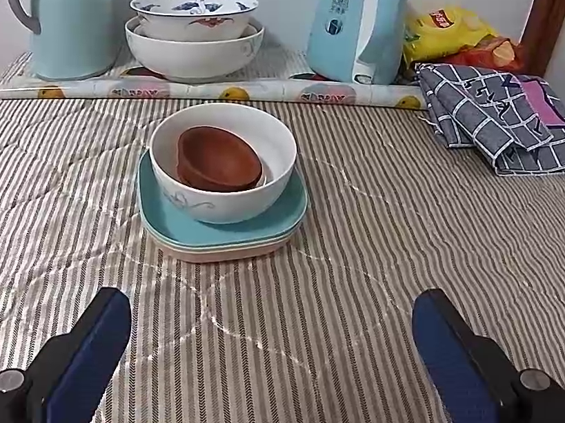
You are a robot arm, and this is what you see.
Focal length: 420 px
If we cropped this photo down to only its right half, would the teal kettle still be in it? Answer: no
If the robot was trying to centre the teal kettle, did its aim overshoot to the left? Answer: no
